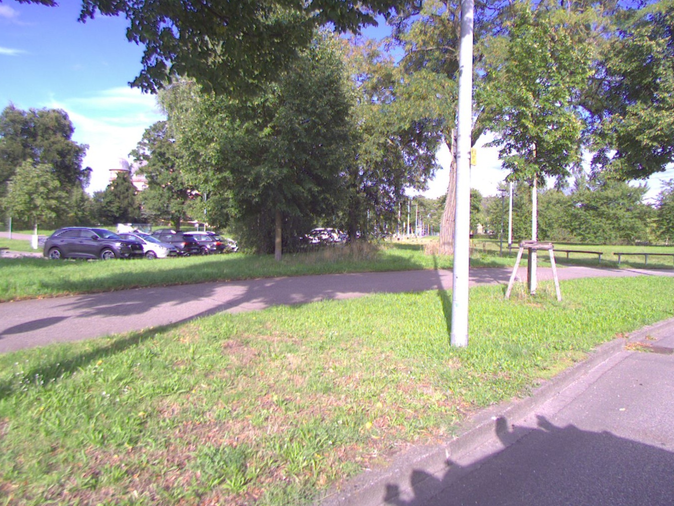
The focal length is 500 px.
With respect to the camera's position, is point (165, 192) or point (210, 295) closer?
point (210, 295)

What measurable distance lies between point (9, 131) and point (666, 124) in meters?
74.2

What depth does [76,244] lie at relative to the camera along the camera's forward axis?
2197 centimetres

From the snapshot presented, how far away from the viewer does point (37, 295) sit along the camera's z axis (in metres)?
9.44

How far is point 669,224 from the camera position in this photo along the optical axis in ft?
184

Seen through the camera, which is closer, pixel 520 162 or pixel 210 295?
pixel 520 162

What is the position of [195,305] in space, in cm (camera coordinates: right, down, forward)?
(-249, 89, 877)

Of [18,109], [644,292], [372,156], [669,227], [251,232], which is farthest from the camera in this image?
[18,109]

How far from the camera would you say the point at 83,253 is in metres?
22.0

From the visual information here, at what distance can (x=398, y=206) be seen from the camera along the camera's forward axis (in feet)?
94.2

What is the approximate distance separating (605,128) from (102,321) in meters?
16.0

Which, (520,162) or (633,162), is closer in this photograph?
(520,162)

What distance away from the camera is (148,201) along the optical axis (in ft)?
216

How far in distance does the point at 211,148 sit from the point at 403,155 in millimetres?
12599

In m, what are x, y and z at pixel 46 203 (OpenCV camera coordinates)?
(-20.66, -3.38, 35.03)

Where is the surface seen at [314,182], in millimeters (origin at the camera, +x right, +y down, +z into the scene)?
(-743, -2202, 15932)

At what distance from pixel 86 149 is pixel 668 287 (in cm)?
7338

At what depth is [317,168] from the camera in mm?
15649

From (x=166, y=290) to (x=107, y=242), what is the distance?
12.9 metres

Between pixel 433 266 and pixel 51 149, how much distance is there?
6325cm

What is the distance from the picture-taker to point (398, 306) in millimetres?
8977

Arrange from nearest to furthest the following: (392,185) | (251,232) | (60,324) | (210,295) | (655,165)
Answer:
(60,324)
(210,295)
(655,165)
(251,232)
(392,185)

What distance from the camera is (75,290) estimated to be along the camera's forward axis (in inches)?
393
